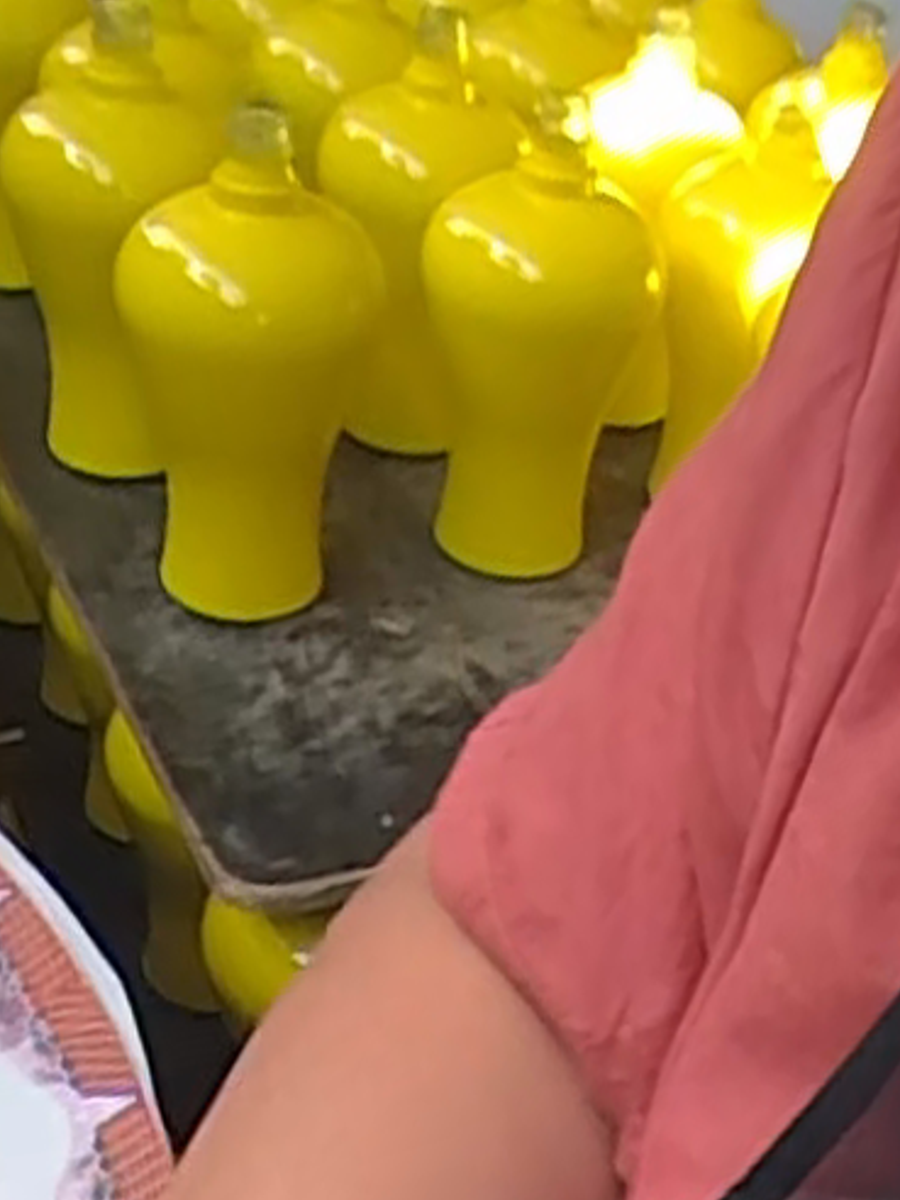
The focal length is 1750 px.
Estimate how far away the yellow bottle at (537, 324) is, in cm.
78.9
